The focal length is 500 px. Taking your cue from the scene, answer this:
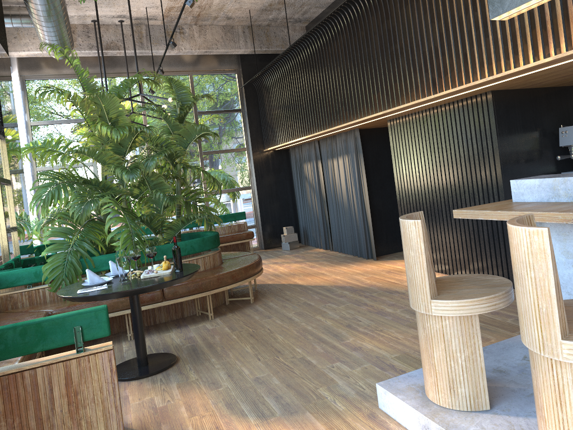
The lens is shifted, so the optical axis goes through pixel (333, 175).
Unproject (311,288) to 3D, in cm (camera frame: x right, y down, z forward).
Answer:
(-28, 142, 625)

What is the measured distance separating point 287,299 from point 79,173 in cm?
548

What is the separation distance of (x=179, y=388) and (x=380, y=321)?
1.82 m

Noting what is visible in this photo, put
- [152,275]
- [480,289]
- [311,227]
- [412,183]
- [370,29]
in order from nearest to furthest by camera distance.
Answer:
1. [480,289]
2. [152,275]
3. [370,29]
4. [412,183]
5. [311,227]

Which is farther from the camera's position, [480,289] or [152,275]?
[152,275]

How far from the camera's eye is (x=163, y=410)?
326 cm

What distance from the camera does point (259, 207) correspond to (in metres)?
10.2

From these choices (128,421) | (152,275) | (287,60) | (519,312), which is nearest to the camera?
(519,312)

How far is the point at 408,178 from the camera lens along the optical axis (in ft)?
21.5

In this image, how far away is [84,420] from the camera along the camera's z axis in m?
2.59

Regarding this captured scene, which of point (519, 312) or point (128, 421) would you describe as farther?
point (128, 421)

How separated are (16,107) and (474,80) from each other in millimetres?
7833

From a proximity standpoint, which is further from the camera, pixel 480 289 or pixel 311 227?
pixel 311 227

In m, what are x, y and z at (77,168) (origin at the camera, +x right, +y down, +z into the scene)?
(-4.69, -0.12, 9.09)

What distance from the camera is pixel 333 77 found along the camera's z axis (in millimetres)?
7152

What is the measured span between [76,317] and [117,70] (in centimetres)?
775

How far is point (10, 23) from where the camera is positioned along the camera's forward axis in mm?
7166

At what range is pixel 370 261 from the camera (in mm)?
7544

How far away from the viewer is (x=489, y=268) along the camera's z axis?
5.34 meters

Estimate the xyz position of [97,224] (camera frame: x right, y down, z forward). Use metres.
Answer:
(-2.71, 0.57, 5.70)

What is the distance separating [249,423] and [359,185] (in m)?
5.01

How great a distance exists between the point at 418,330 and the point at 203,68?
336 inches

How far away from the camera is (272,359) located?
12.9 ft
